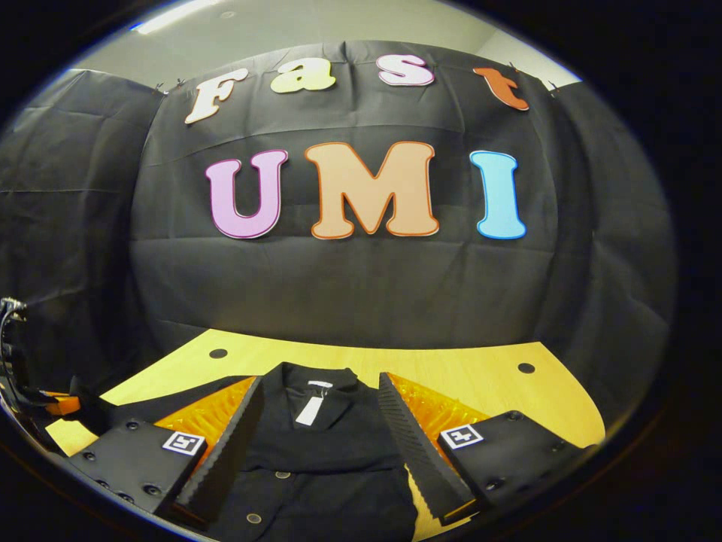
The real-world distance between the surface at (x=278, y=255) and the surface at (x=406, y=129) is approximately 583 millimeters.
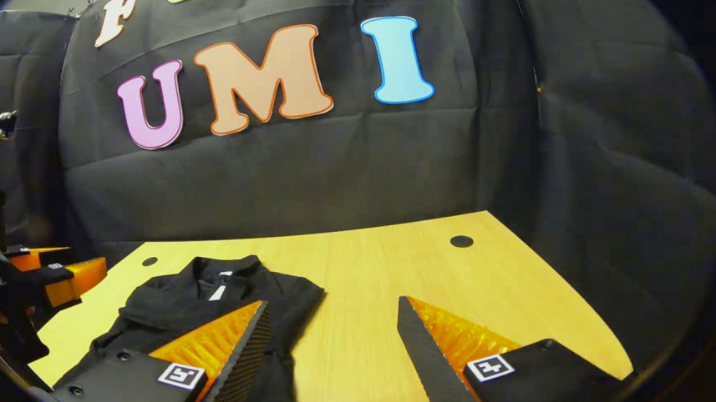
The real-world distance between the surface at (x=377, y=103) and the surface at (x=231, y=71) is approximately 422 millimeters.
